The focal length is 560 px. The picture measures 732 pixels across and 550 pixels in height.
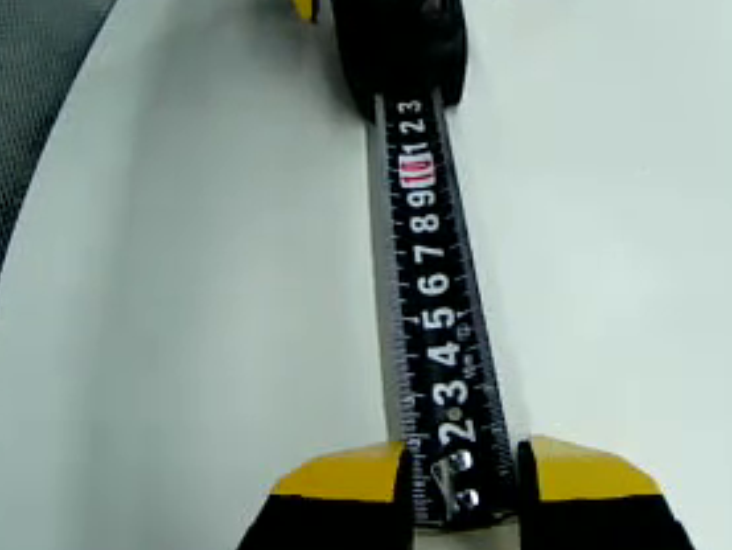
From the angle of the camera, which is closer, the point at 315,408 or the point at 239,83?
the point at 315,408

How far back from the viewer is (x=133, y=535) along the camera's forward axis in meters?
0.14

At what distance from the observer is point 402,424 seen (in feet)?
0.43

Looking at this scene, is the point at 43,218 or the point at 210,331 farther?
the point at 43,218

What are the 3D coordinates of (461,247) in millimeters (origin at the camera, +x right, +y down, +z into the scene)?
(26, -7, 152)

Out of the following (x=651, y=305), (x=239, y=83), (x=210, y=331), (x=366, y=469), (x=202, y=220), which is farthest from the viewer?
(x=239, y=83)

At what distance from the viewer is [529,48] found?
205 mm

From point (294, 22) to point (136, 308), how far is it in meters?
0.15

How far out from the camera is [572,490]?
0.08 meters

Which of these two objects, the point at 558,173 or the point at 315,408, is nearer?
the point at 315,408

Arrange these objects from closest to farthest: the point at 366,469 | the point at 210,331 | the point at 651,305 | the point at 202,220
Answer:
the point at 366,469
the point at 651,305
the point at 210,331
the point at 202,220

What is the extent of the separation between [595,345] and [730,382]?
4.0cm

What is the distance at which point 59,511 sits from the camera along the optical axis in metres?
0.14

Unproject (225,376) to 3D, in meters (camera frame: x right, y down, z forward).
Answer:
(-0.040, 0.030, 0.156)

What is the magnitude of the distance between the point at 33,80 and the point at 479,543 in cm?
28.9

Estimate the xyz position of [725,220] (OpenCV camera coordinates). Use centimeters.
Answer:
(11.3, -1.4, 15.1)

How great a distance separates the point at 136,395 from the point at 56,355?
0.04 metres

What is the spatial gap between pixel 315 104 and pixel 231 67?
0.05 m

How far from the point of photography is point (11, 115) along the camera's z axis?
236mm

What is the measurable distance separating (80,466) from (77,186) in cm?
11.5

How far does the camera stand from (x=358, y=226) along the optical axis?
174 mm

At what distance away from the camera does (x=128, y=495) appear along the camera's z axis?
14.1cm

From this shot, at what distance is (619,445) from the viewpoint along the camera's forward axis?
126 mm
